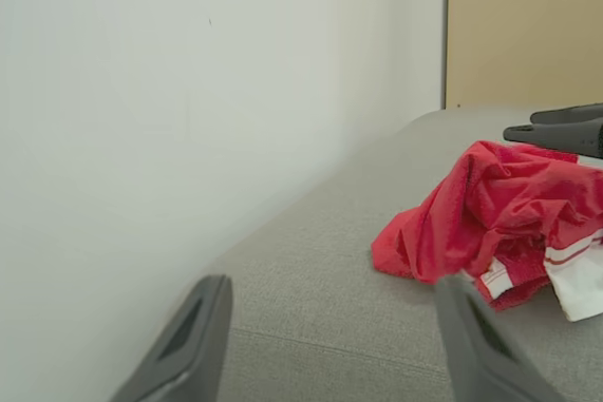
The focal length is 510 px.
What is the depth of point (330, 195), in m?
0.801
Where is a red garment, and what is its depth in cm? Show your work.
Position in the image: (519, 202)
Endpoints: (470, 148), (539, 287)
Size in the image = sqrt((539 - 470)^2 + (287 - 148)^2) = 155 px
True size: about 14.3 cm
Depth = focal length * true size / size in the image = 510 * 14.3 / 155 = 47.1 cm
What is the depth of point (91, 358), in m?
0.729
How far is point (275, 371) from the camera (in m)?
0.512
